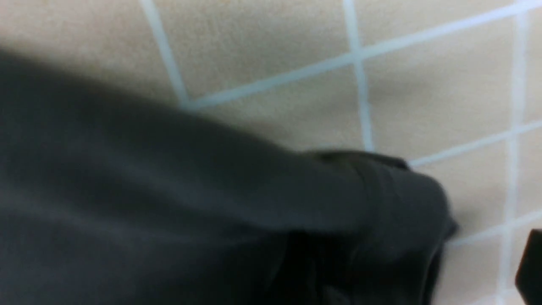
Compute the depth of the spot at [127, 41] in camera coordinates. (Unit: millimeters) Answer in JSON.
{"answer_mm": 90}
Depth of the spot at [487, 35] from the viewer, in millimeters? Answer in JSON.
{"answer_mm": 103}
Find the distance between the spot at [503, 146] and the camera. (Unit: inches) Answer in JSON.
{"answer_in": 4.8}
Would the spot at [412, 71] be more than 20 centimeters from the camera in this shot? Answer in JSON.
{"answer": false}
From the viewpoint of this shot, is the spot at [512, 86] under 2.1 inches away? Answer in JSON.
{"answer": false}
